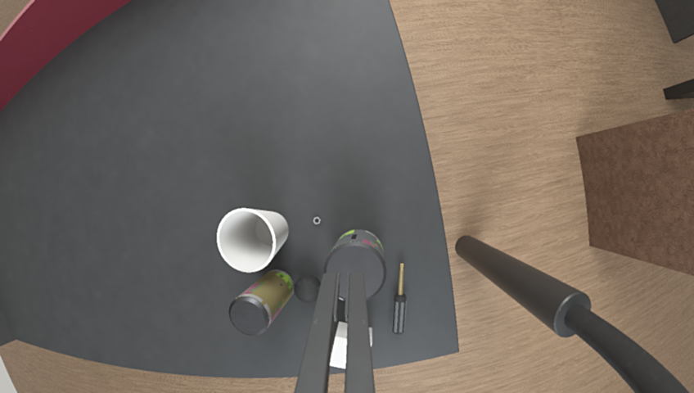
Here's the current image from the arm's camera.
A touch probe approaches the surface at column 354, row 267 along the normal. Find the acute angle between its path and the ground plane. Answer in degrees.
90 degrees
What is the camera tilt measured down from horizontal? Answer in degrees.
85 degrees
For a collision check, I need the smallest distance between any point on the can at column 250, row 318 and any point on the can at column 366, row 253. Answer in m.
0.075 m
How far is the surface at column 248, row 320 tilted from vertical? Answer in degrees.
90 degrees
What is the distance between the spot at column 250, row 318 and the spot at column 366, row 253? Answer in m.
0.160 m
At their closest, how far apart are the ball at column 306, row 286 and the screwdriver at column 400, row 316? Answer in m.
0.108 m
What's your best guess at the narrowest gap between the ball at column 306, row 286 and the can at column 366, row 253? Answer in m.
0.032 m
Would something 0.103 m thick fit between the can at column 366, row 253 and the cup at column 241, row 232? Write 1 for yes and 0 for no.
0
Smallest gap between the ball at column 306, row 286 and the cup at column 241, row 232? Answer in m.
0.053 m
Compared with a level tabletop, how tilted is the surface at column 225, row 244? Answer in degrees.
83 degrees
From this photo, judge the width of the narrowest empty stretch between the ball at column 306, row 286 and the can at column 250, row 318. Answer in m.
0.005 m
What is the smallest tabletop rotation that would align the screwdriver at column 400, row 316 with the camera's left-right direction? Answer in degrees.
90 degrees
